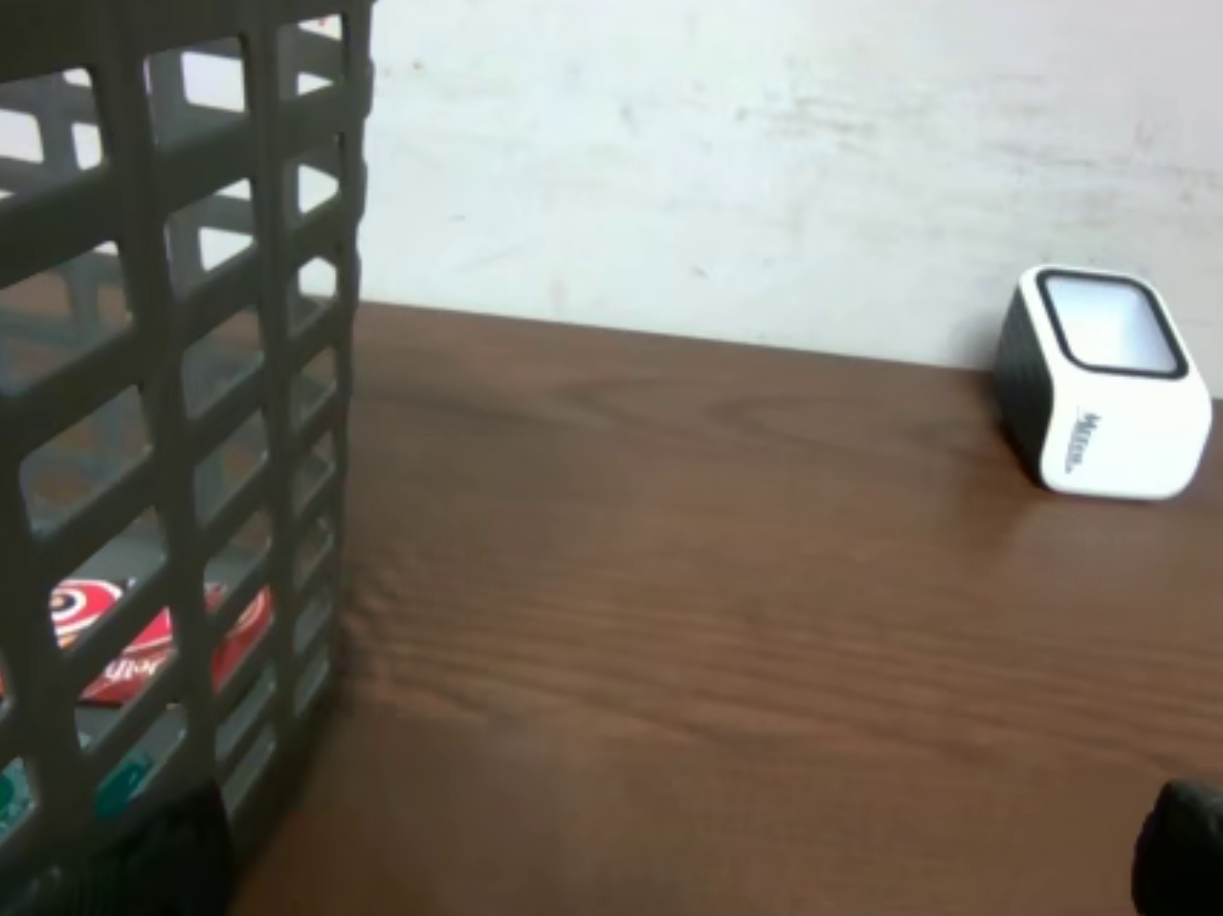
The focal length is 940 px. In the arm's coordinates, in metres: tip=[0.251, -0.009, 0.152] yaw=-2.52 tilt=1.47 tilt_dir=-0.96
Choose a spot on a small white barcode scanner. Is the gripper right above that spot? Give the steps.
Small white barcode scanner: pixel (1103, 394)
Where the gripper would land: below the picture
Gap right in the picture ~ 0.228 m
Gap up in the picture ~ 0.366 m
Picture right, in the arm's axes = (cos(yaw), sin(yaw)) = (cos(-2.52), sin(-2.52)) = (-0.813, -0.582)
Picture up, in the arm's axes = (-sin(yaw), cos(yaw)) = (0.582, -0.813)
Move = gap right * picture right + gap up * picture up = 0.228 * (-0.813, -0.582) + 0.366 * (0.582, -0.813) = (0.028, -0.430) m
Goal = tip + move = (0.251, -0.009) + (0.028, -0.430) = (0.279, -0.439) m
Length of the move = sqrt(0.028**2 + (-0.430)**2) = 0.431 m
Lined up (within 0.02 m)? 0.431 >= 0.02, so no
